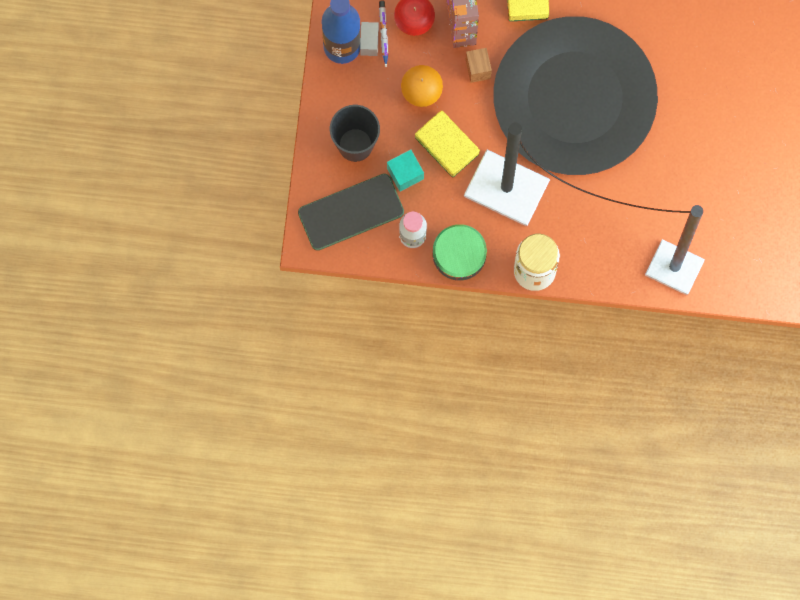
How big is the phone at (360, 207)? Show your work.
True size ≈ 15.5 cm
Opposite edges: (305, 230), (396, 193)
Apparent size = √((396 - 305)² + (230 - 193)²) = 98 px
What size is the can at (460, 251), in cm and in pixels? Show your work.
True size ≈ 8.9 cm
Opposite edges: (460, 224), (460, 280)
Apparent size = 280 - 224 = 56 px
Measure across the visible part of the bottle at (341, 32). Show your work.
True size ≈ 5.9 cm
Opposite edges: (322, 32), (360, 32)
Apparent size = 360 - 322 = 38 px
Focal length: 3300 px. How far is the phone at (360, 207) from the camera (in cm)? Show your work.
Distance from the camera = focal length · true size / apparent size = 3300 · 15.5 / 98 = 521.9 cm
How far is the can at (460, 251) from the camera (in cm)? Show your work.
Distance from the camera = focal length · true size / apparent size = 3300 · 8.9 / 56 = 524.5 cm
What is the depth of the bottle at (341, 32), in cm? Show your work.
Distance from the camera = focal length · true size / apparent size = 3300 · 5.9 / 38 = 512.4 cm
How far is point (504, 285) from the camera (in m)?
5.196
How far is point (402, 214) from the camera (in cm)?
521.1
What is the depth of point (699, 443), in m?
5.784
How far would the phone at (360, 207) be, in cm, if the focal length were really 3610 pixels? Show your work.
Distance from the camera = focal length · true size / apparent size = 3610 · 15.5 / 98 = 571.0 cm
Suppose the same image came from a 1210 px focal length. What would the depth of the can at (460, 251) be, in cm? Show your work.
Distance from the camera = focal length · true size / apparent size = 1210 · 8.9 / 56 = 192.3 cm
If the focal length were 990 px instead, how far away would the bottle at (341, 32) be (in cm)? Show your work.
Distance from the camera = focal length · true size / apparent size = 990 · 5.9 / 38 = 153.7 cm
